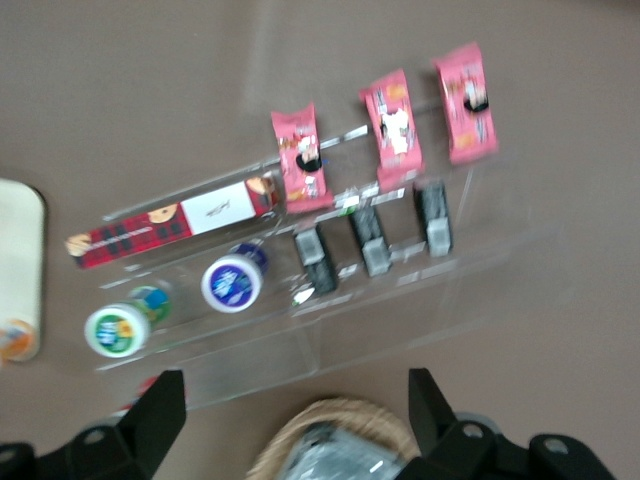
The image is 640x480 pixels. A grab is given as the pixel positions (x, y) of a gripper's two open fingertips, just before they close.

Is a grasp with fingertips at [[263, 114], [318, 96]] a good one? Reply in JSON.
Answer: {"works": false, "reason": "slips"}

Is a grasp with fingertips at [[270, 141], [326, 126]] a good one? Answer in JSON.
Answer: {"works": true}

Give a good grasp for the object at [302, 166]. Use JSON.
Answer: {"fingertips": [[274, 143], [323, 129]]}

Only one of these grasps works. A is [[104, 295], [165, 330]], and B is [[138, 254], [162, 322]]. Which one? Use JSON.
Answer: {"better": "A", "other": "slips"}

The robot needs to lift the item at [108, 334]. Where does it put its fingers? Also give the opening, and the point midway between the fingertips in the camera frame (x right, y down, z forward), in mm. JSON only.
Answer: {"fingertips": [[106, 294], [153, 349]], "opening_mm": 79, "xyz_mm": [-214, 90, 421]}

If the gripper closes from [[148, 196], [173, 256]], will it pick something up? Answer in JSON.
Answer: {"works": true}

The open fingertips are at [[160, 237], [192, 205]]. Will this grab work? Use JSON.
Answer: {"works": false, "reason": "too_narrow"}

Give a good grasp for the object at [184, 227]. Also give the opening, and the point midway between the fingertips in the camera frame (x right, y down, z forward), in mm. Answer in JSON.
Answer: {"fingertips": [[168, 196], [186, 245]], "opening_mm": 62, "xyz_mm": [-175, -23, 459]}

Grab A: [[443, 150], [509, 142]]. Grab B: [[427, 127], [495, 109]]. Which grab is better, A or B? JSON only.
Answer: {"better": "B", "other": "off_balance"}

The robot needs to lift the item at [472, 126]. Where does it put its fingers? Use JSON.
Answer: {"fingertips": [[425, 113], [493, 102]]}

